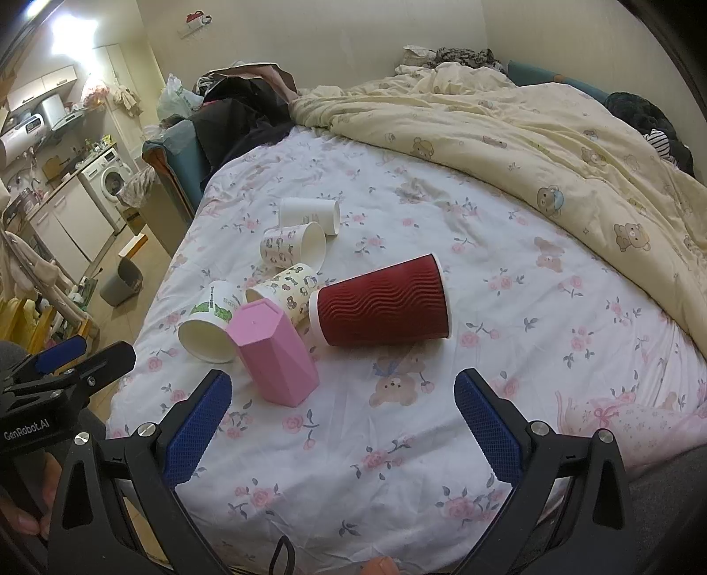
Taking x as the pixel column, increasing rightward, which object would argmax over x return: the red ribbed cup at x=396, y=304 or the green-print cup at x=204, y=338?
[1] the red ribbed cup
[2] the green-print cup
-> [1]
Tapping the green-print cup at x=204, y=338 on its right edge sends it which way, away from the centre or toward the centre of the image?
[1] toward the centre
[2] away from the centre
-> [2]
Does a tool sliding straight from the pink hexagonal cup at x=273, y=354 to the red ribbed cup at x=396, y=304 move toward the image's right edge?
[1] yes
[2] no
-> [1]
